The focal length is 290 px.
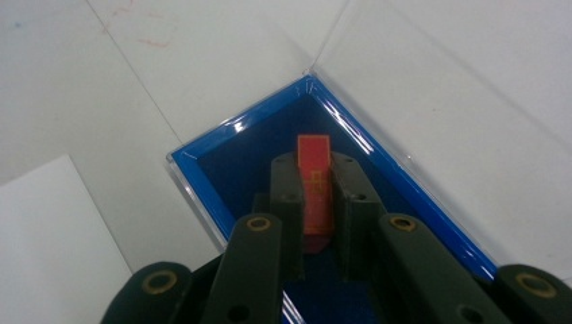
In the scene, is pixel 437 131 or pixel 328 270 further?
pixel 437 131

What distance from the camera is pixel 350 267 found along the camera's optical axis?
0.255 feet

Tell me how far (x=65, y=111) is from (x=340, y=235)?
0.532ft

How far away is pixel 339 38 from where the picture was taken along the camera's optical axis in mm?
189

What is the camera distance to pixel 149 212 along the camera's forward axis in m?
0.138

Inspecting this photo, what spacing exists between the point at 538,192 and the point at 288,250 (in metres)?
0.151

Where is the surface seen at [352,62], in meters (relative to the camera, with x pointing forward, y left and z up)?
(0.181, -0.042, 0.061)

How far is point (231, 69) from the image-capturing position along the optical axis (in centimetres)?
17.4

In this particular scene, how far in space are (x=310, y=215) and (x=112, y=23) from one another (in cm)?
18.3

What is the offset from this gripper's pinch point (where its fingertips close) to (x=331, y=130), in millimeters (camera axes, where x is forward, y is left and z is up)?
(31, -13, 22)

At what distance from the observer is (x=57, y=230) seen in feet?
0.433

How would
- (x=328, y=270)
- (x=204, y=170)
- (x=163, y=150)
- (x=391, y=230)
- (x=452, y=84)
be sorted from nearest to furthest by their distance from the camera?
(x=391, y=230) → (x=328, y=270) → (x=204, y=170) → (x=163, y=150) → (x=452, y=84)

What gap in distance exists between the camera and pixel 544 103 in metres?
0.176

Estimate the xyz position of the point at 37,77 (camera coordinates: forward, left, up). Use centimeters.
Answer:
(16.6, 14.1, 4.8)

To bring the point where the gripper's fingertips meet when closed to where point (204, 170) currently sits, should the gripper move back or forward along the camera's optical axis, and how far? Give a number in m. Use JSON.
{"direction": "forward", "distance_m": 0.019}

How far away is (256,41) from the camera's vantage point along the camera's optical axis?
18.5 cm

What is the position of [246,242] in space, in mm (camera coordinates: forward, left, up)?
(65, 9, -18)

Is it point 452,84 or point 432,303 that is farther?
point 452,84

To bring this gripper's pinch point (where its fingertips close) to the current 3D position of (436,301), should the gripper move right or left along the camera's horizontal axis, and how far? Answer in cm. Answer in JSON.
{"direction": "right", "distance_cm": 1.6}

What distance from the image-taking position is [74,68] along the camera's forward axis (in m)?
0.169

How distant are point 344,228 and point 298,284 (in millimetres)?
49

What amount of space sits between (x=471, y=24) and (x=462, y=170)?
0.373ft

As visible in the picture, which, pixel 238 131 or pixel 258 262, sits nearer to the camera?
pixel 258 262

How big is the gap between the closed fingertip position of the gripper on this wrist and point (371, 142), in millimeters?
44

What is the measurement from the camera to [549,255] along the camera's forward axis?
0.457 feet

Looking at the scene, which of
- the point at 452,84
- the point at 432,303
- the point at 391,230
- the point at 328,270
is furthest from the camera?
the point at 452,84
